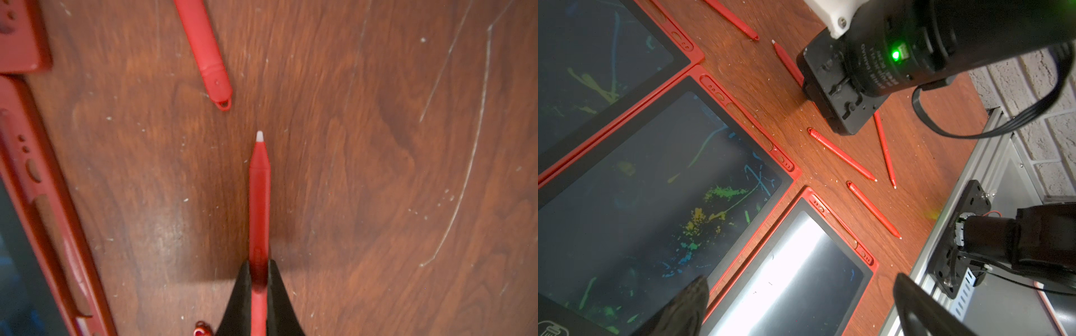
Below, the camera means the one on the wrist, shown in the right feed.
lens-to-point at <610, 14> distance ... 155 mm
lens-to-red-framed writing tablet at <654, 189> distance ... 158 mm
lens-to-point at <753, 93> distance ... 198 mm
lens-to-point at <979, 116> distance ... 383 mm
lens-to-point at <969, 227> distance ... 296 mm
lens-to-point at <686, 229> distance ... 164 mm
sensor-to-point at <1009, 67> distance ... 372 mm
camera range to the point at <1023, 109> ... 400 mm
